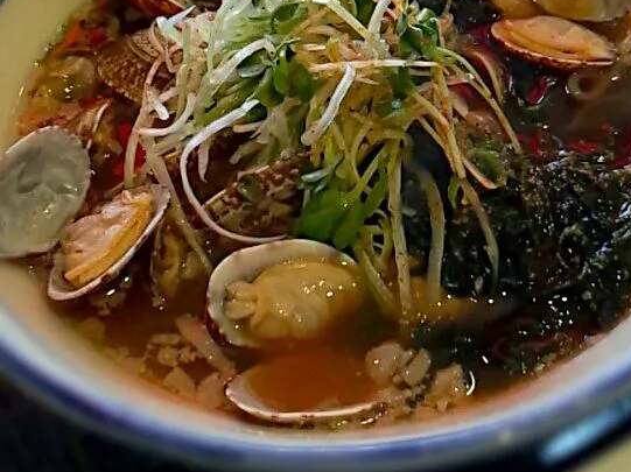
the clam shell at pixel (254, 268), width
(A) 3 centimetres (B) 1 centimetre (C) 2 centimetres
A
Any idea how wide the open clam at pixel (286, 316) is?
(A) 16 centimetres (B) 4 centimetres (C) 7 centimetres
B
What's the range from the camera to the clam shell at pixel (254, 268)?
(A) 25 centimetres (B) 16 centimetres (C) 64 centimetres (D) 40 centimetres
D
